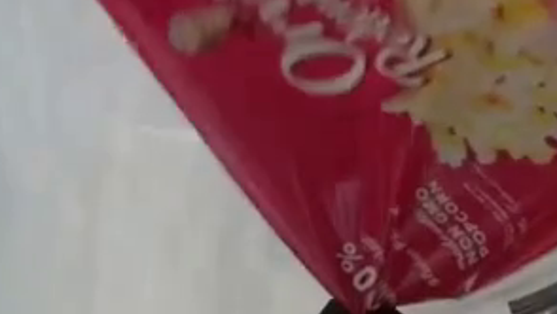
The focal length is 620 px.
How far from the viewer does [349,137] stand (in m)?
0.11

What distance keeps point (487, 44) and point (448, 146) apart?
30 millimetres

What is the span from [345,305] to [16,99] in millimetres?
169

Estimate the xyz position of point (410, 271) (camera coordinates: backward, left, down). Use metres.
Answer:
(-0.100, -0.022, 0.019)

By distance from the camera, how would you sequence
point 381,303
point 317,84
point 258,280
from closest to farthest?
1. point 381,303
2. point 317,84
3. point 258,280

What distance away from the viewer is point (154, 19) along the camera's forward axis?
0.13 meters

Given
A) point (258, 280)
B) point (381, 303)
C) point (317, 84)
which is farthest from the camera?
point (258, 280)

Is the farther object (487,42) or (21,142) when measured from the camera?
(21,142)

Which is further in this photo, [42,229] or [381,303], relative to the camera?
[42,229]

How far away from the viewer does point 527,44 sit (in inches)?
5.19

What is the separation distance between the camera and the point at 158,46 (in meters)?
0.12

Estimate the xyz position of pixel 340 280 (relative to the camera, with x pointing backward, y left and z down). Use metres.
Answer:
(-0.098, -0.010, 0.020)

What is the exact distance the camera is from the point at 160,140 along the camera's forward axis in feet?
0.70

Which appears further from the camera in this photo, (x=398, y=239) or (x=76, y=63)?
(x=76, y=63)

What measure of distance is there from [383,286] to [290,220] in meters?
0.02

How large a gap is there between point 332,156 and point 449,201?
0.074 feet

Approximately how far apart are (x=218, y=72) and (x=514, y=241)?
63 mm

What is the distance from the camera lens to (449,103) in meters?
0.12

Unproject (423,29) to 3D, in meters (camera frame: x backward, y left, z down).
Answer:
(-0.131, -0.031, -0.027)

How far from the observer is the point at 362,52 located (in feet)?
0.41

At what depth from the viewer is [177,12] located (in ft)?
0.42

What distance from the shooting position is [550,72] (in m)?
0.13

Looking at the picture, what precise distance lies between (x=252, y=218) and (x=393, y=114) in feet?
0.33
